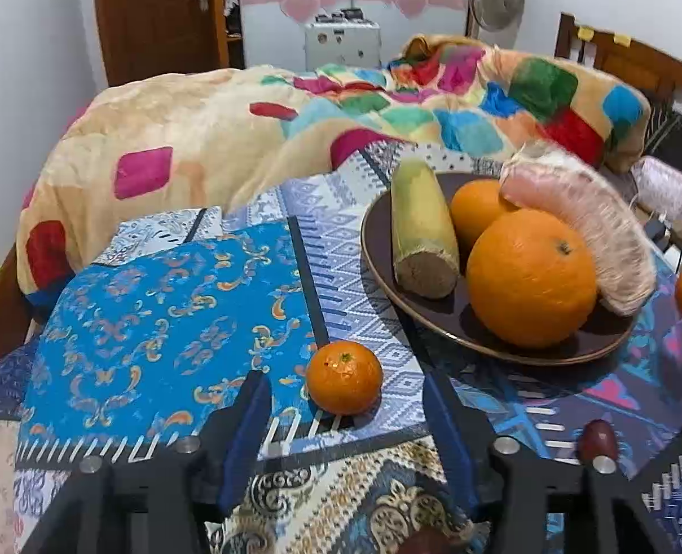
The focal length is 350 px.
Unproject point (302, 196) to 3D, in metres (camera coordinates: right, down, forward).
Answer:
(-0.044, -0.091, 0.381)

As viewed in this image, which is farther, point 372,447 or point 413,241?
point 413,241

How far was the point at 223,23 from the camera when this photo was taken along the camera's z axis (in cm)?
139.8

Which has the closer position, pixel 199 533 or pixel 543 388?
pixel 199 533

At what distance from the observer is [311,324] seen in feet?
0.610

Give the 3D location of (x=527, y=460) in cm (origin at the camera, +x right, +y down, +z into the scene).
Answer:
(4.3, 4.2, 6.3)

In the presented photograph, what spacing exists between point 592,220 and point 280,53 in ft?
6.441

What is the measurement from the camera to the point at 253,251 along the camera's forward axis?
9.17 inches

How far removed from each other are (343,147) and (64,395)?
373 mm

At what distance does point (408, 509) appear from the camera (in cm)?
11.2

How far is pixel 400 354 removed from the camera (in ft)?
0.555

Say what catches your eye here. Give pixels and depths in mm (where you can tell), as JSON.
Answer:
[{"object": "bright patchwork blanket", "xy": [291, 113]}, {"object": "dark brown plate", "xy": [404, 296], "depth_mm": 175}, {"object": "pomelo wedge", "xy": [595, 220], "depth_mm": 147}, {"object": "small tangerine", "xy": [344, 376], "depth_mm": 136}]

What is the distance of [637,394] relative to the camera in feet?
0.437

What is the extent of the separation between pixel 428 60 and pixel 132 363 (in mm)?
1090

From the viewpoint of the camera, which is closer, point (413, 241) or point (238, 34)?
point (413, 241)

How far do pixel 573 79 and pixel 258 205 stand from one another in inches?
25.16

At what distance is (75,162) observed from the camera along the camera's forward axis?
1.399 ft

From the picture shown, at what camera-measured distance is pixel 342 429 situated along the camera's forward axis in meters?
0.141
